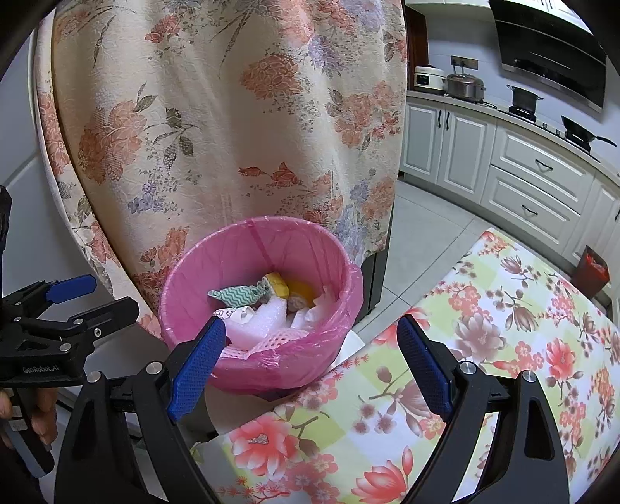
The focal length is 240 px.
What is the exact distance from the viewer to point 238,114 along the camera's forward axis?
11.13 inches

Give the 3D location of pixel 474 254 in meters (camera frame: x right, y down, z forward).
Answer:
(0.289, -0.004, 0.354)

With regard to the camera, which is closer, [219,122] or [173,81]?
[173,81]

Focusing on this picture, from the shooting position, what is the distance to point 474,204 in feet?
4.636

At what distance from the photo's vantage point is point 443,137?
1340mm

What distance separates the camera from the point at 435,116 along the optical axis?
1303mm

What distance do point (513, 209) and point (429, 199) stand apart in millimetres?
680

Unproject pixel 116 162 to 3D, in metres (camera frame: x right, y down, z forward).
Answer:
(-0.222, -0.107, 0.187)

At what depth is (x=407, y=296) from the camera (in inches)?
40.80

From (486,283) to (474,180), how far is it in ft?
4.723

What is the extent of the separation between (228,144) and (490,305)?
0.452 m

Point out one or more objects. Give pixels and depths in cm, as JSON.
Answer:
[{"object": "table", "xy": [504, 310], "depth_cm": 26.2}]

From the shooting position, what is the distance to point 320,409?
0.215 metres

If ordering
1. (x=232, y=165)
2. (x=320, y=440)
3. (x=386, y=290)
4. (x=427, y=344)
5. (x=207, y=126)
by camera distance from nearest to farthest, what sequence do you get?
(x=427, y=344) → (x=320, y=440) → (x=207, y=126) → (x=232, y=165) → (x=386, y=290)

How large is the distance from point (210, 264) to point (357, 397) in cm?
28.0

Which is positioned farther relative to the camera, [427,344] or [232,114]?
[232,114]

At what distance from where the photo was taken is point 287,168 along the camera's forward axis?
343mm

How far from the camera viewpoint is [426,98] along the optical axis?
49.91 inches
